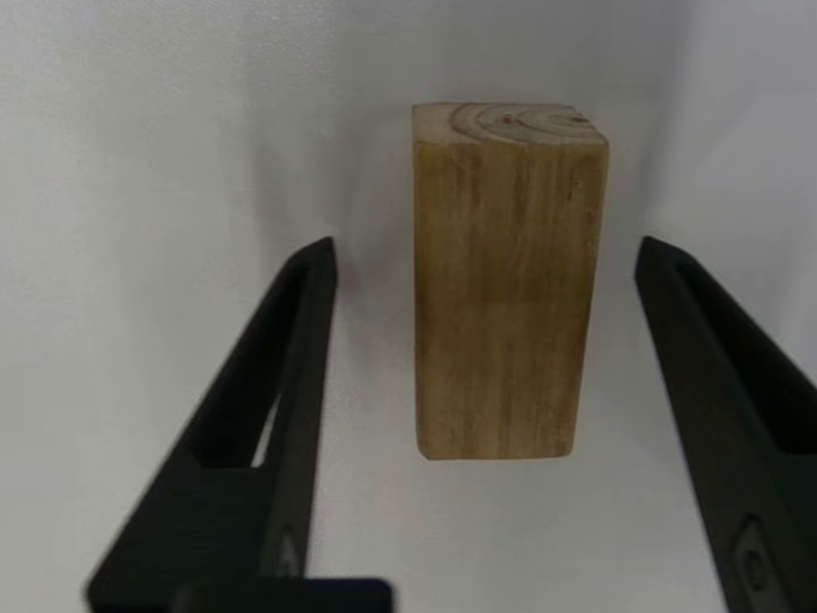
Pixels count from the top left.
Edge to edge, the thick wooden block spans thirty millimetres.
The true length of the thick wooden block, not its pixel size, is sixty-five millimetres.
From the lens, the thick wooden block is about one hundred nine millimetres away.
